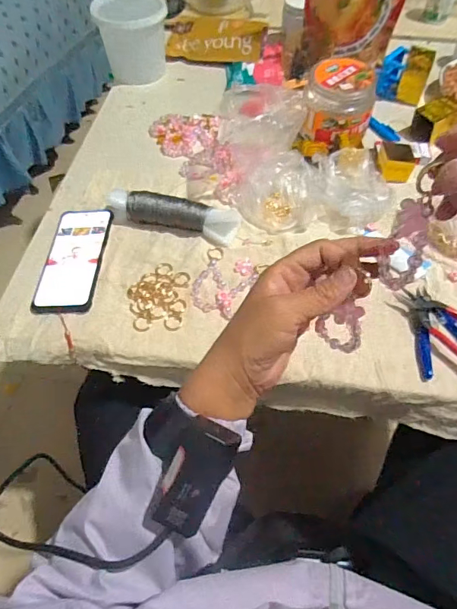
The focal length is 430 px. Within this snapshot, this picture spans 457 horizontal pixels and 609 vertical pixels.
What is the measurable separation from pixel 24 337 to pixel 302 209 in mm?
400

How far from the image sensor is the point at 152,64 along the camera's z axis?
802 millimetres

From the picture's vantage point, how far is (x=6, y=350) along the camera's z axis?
50.8cm

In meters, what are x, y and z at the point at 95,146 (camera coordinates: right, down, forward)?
(-0.223, -0.265, 0.715)

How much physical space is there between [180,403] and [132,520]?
0.265 feet

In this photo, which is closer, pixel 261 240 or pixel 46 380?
pixel 261 240

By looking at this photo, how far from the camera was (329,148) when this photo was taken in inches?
26.33

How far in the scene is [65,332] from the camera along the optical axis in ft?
1.675

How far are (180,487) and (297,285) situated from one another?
0.162 m

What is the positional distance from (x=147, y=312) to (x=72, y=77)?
1179mm

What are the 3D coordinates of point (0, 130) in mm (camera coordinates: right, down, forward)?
(-591, -451, 1109)

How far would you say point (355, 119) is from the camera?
654mm

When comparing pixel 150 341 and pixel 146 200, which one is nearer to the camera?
pixel 150 341

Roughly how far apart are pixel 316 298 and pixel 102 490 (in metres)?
0.199

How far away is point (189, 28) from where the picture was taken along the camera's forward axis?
2.843ft

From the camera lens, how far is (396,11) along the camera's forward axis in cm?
76.2

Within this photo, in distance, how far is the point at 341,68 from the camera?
2.129ft

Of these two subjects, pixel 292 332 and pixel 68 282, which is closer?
pixel 292 332

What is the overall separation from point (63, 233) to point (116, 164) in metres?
0.169

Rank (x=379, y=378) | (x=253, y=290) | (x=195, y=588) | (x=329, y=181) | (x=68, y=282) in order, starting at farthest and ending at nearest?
(x=329, y=181), (x=68, y=282), (x=379, y=378), (x=253, y=290), (x=195, y=588)

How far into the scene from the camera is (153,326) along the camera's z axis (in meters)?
0.520

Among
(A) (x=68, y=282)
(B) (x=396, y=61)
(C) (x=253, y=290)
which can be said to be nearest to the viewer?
(C) (x=253, y=290)

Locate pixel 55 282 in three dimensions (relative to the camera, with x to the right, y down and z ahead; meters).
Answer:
(-0.219, -0.027, 0.540)
